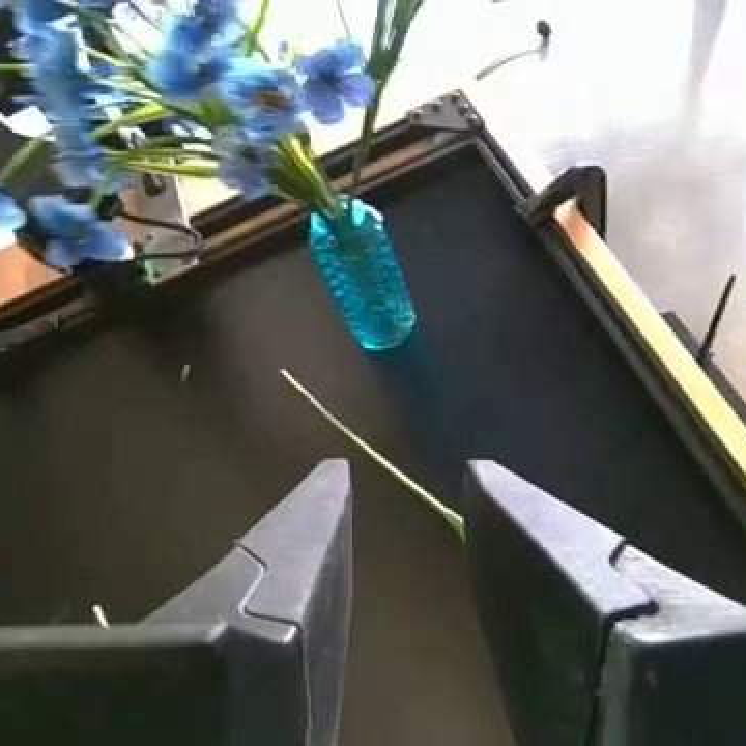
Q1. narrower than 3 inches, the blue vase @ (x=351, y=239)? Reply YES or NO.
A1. YES.

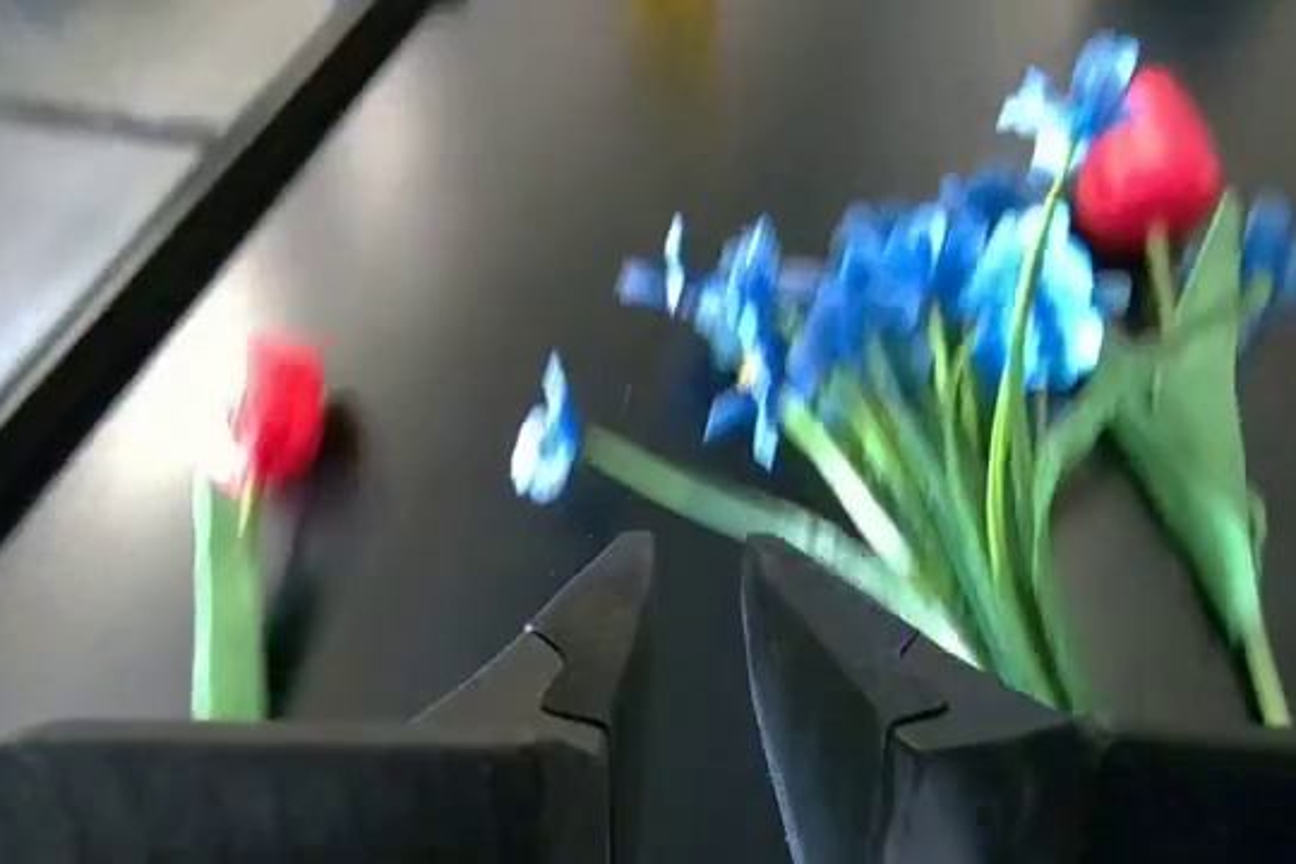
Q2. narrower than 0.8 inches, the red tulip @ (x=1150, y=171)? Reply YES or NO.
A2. NO.

